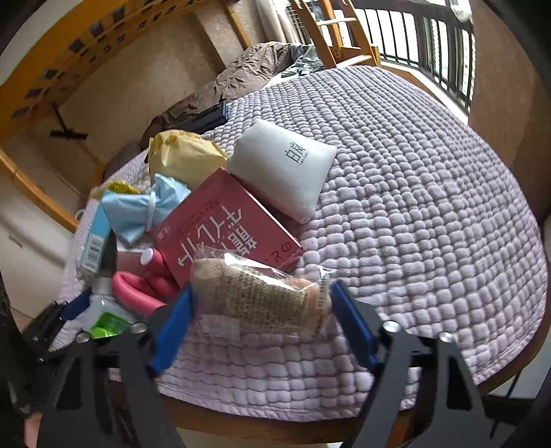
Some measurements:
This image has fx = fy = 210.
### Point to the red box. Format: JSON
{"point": [224, 227]}

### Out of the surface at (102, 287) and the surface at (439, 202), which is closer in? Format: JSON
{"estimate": "surface at (439, 202)"}

